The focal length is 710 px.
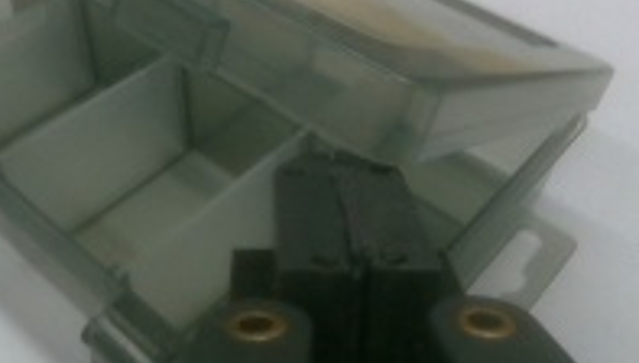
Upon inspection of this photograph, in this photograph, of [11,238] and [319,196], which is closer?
[319,196]

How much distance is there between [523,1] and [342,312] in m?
0.262

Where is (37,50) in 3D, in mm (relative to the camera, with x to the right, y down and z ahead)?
(-91, -42, 220)

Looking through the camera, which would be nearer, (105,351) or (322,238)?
(322,238)

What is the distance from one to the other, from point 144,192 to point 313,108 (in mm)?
136

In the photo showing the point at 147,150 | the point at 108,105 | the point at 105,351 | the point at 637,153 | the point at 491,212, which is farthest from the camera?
the point at 637,153

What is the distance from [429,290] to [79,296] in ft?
0.435

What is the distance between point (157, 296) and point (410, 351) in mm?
77

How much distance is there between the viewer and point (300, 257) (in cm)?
7.7

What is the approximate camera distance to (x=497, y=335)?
0.069m

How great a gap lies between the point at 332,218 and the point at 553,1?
257mm

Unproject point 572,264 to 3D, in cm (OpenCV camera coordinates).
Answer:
(7.4, 2.4, 21.4)

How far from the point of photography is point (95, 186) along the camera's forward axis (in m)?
0.201

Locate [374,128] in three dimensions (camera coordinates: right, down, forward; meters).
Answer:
(0.007, -0.007, 0.093)

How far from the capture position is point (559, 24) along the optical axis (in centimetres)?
29.8

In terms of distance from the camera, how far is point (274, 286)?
0.254 feet

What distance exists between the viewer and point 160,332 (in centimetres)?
13.1

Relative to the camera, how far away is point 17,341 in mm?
184

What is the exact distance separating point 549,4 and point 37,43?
0.211m

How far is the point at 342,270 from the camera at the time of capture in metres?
0.076

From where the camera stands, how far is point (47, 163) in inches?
7.09

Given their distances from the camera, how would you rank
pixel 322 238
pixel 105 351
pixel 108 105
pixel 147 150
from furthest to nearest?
pixel 147 150
pixel 108 105
pixel 105 351
pixel 322 238

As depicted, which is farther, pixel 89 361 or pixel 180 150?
pixel 180 150
